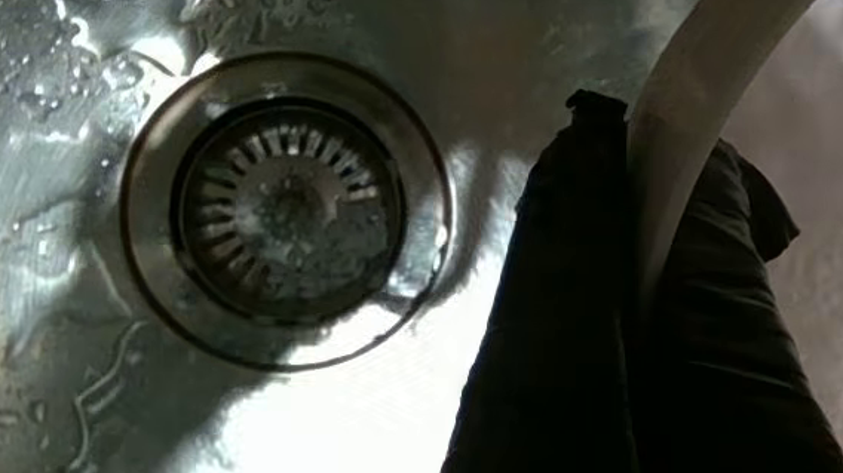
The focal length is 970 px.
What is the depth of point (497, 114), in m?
0.352
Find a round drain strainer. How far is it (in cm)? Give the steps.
Position in the image: (287, 192)
Endpoints: (122, 211), (447, 211)
Span in the image = 447 - 122 = 325 px
Real span ≈ 11.2 cm
Depth = focal length · real span / span in the image = 970 · 11.2 / 325 = 33.4 cm
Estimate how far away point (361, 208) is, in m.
0.349
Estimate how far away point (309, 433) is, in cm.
35.5
